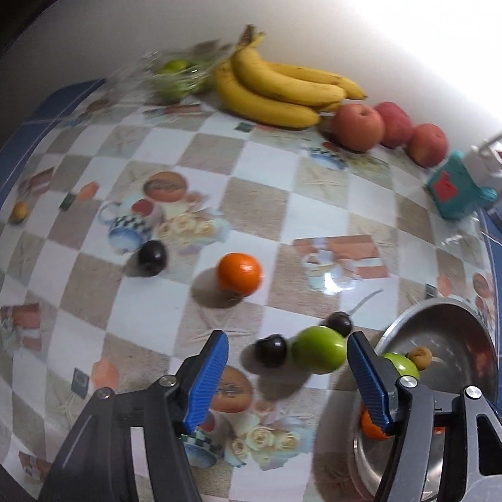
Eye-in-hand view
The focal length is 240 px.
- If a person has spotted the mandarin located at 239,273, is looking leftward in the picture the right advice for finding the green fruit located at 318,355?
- No
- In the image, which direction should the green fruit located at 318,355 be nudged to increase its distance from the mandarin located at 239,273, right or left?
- Right
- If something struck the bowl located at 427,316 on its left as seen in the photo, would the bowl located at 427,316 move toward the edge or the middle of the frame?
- The edge
